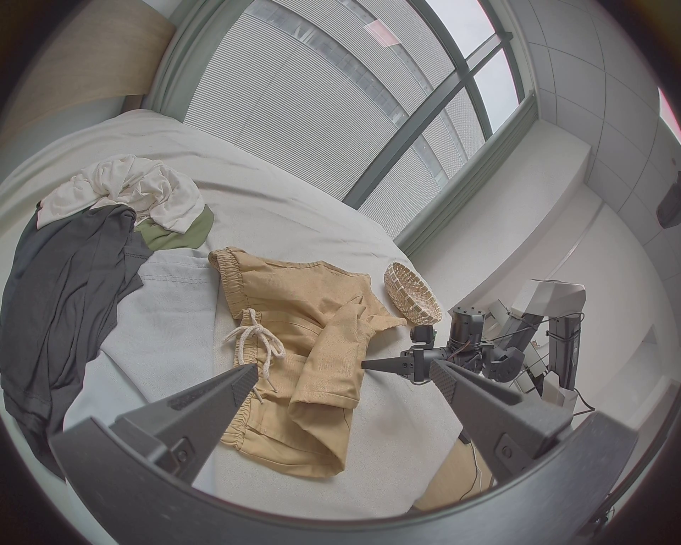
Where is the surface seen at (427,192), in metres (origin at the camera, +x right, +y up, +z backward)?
(0.875, 0.814, -1.655)

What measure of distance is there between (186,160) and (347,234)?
0.678 metres

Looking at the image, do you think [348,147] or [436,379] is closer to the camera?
[436,379]

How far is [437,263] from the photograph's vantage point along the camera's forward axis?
1923 mm

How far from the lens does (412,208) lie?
173.8 centimetres

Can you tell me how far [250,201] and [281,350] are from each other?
44.5 centimetres

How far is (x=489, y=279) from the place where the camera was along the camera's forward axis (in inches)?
64.88

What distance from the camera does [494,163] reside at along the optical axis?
4.678 feet

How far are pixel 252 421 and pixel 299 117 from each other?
138.4 cm

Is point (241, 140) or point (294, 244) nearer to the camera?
point (294, 244)

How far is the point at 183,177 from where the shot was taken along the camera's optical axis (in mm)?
279

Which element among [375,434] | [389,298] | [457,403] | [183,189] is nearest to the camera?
[457,403]

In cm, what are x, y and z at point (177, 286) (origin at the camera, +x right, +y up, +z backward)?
(-21.6, -1.7, -19.5)

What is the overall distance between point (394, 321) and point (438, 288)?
1714 mm

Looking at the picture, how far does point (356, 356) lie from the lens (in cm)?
25.7

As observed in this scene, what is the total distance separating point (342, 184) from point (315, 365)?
1472mm

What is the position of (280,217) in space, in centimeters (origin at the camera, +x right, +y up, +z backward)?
(-18.3, 17.0, -53.7)

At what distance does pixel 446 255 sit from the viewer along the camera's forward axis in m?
1.869

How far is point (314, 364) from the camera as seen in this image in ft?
0.720

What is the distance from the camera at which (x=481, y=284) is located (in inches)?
64.98

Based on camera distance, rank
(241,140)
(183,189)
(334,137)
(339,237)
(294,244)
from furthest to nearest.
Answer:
(334,137) > (241,140) > (339,237) > (294,244) > (183,189)

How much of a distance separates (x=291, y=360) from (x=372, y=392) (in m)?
0.179

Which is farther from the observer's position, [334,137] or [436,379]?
[334,137]
